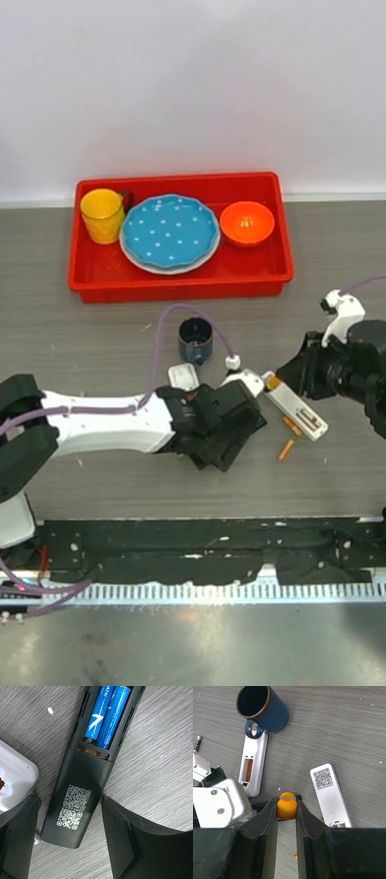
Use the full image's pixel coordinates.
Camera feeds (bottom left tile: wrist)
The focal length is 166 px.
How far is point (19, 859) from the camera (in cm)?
9.6
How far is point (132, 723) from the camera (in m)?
0.127
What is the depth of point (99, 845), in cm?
17.4
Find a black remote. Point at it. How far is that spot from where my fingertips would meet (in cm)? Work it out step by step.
Where the fingertips would meet: at (69, 799), depth ≈ 14.9 cm
Black remote: at (77, 781), depth ≈ 13.3 cm
Ahead = object depth − fingertip depth = 13.3 − 14.9 = -1.6 cm
Right of the fingertips ≈ 0.7 cm
Down from the fingertips ≈ -1.6 cm
Total distance = √(ahead² + right² + down²) = √((-1.6)² + 0.7² + (-1.6)²) = 2.4 cm
